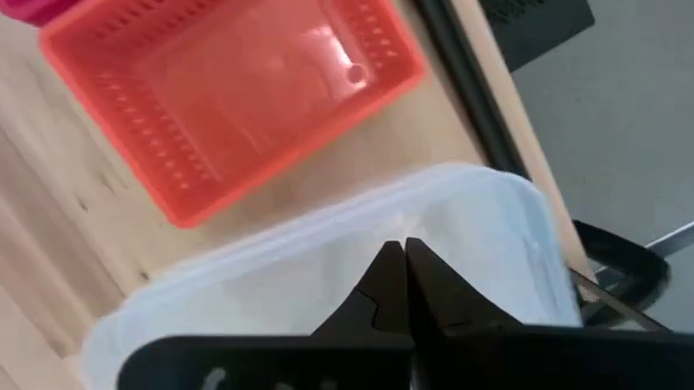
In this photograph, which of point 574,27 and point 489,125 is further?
point 574,27

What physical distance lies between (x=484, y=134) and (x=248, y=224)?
201 mm

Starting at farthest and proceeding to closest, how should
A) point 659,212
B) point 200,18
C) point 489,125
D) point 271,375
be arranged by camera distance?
point 659,212 > point 489,125 > point 200,18 > point 271,375

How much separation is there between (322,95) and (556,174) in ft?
3.783

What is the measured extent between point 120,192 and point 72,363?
0.163 meters

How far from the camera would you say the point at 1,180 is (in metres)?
0.305

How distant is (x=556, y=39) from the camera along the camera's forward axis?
55.2 cm

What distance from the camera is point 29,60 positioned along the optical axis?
28.8cm

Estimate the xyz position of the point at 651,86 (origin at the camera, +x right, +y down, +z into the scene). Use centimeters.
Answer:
(94.7, -33.8, 113.6)

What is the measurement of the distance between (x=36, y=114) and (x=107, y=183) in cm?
7.1

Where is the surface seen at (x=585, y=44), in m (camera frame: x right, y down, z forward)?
(0.720, -0.456, 1.109)

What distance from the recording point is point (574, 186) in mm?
1195

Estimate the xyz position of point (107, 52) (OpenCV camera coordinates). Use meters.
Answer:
(-0.138, -0.082, 0.221)

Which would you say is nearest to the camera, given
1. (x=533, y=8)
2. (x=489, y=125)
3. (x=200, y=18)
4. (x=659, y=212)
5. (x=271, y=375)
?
(x=271, y=375)

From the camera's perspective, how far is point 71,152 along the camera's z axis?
0.992 feet

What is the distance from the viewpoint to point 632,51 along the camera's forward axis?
1114 millimetres

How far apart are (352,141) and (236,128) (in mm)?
86

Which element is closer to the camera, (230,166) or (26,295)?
(230,166)

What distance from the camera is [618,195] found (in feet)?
3.946

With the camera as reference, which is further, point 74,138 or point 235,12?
point 74,138

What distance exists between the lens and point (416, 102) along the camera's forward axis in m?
0.283

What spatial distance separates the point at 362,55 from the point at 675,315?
1635mm

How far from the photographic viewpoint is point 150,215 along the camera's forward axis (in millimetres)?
315
